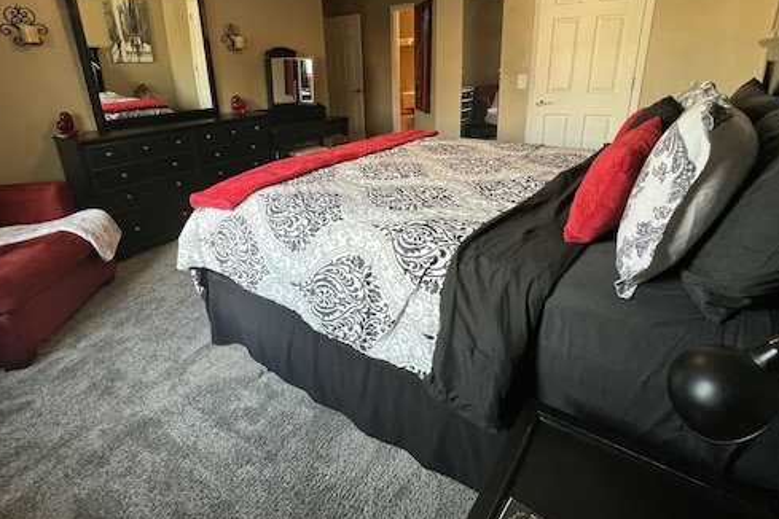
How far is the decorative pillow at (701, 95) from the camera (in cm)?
166.3
